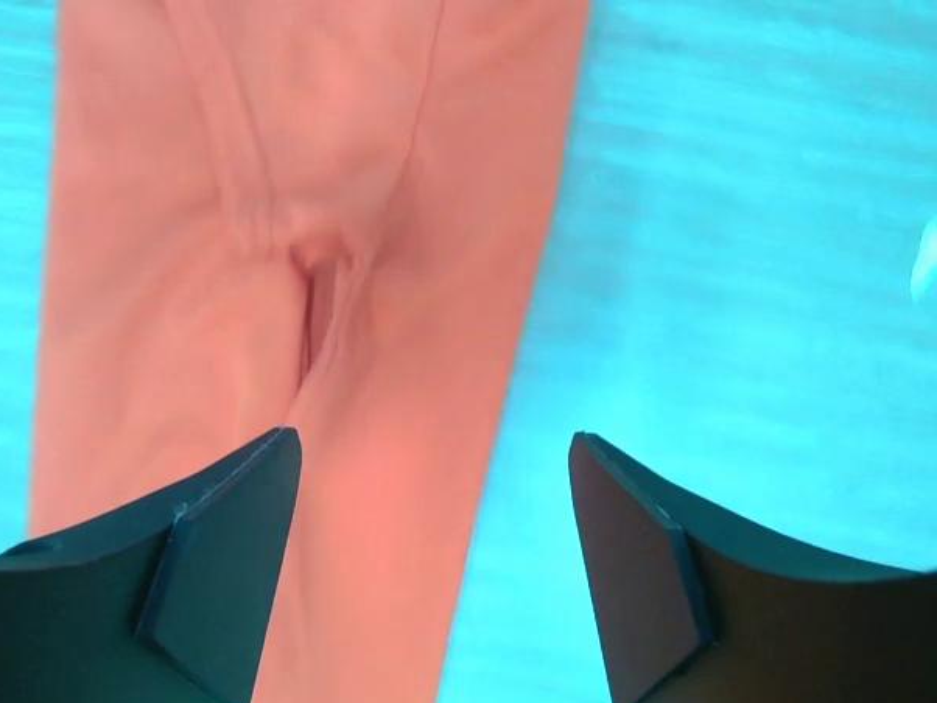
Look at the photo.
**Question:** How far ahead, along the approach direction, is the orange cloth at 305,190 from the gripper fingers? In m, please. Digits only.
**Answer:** 0.151

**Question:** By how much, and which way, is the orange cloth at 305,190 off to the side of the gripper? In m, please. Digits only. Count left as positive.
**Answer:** 0.058

